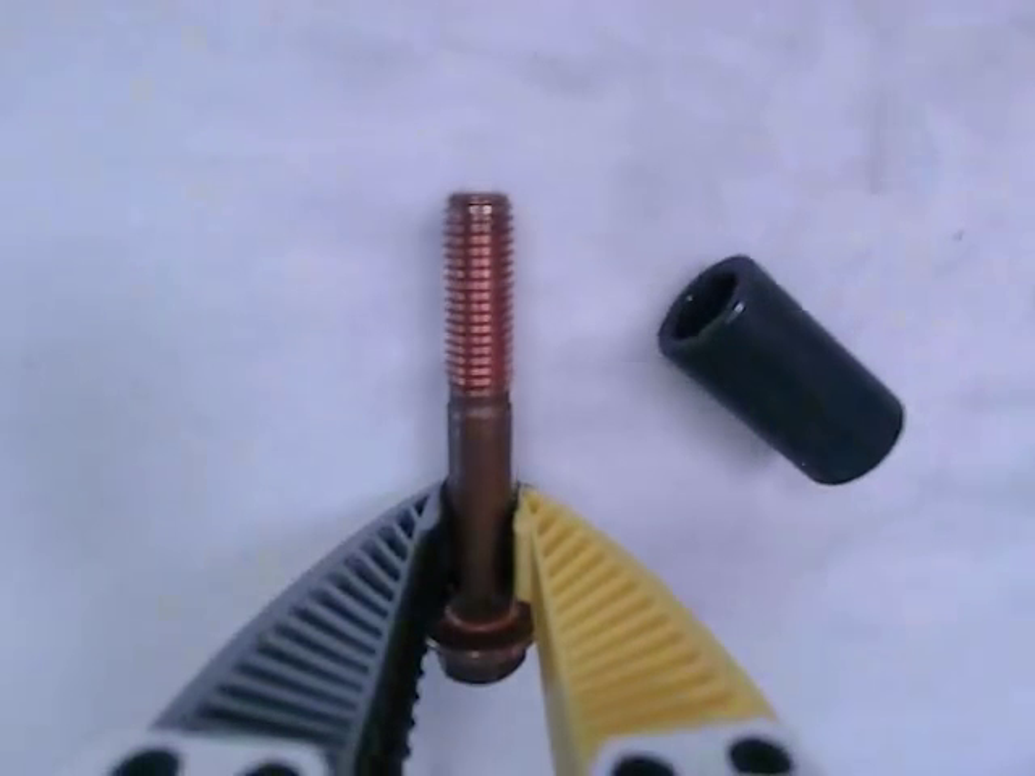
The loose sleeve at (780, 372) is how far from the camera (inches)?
4.3 in.
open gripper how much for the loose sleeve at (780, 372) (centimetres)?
1.9 cm.
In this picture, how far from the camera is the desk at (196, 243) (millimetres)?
110 mm.
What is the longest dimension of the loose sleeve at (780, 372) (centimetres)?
4.1 cm.
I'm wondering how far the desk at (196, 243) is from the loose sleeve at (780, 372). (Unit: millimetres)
90 mm.
